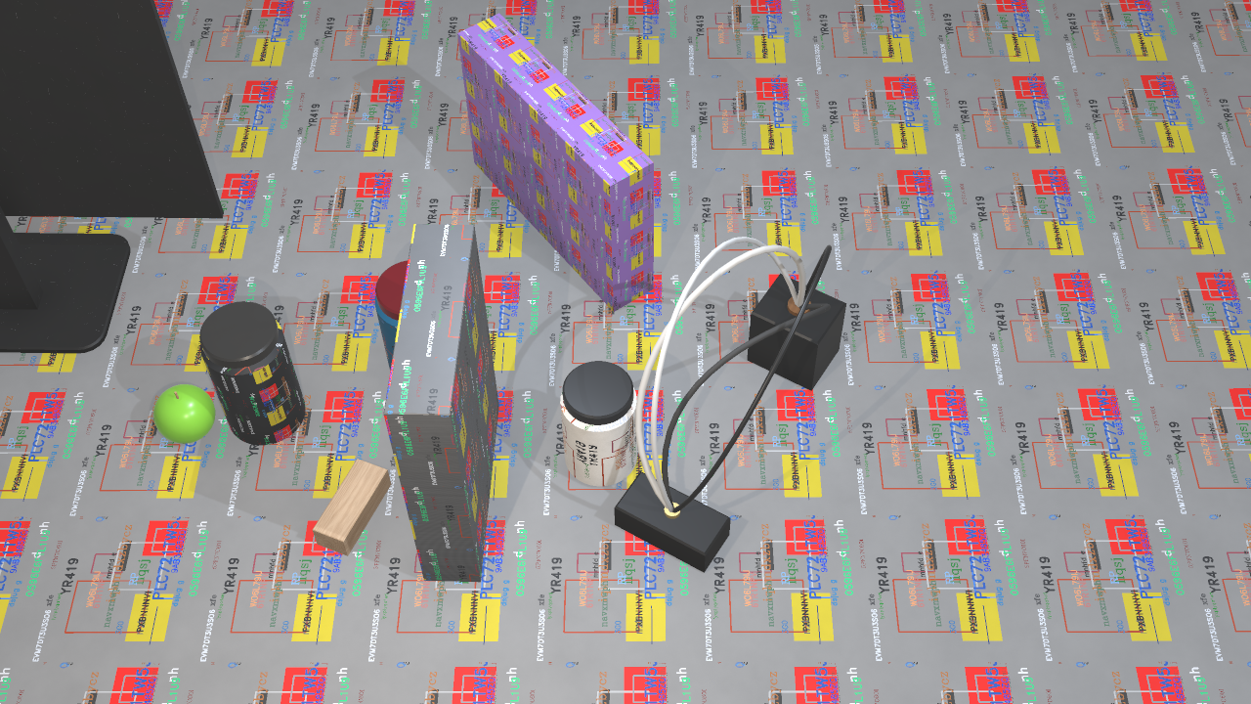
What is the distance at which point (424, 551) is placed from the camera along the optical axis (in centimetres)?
147.9

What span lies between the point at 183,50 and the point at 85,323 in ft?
1.50

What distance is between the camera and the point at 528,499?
1581 mm

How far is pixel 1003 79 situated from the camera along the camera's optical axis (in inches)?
76.50

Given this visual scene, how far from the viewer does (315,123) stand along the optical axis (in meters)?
1.91

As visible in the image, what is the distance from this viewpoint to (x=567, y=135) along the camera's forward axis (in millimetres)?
1604

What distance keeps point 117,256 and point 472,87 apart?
1.489ft

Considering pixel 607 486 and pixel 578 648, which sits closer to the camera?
pixel 578 648

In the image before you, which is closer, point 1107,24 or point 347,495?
point 347,495

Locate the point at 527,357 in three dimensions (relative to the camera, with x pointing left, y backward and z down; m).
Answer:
(0.108, -1.690, 0.006)

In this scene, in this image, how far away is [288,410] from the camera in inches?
62.88

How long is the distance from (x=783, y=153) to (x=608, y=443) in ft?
1.73

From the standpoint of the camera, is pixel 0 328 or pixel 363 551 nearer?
pixel 363 551

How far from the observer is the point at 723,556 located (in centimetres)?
153.8

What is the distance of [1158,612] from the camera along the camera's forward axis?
1495 millimetres

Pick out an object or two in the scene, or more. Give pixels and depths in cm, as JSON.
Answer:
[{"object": "box", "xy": [560, 161], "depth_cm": 163.8}]

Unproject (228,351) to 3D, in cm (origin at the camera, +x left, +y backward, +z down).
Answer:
(39.0, -151.0, 0.0)

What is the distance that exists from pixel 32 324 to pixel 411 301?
1.926 ft
